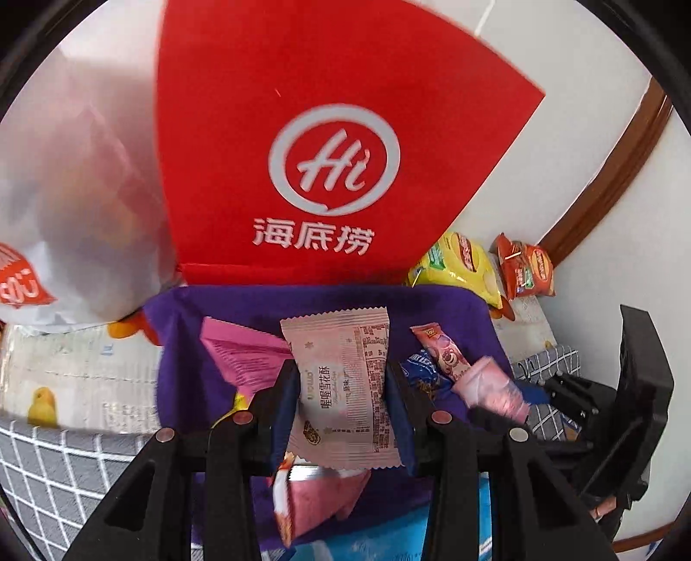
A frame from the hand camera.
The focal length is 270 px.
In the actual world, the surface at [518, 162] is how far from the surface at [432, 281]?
24.4 centimetres
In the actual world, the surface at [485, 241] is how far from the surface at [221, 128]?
48.4 centimetres
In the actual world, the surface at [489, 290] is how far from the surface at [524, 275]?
13.5 centimetres
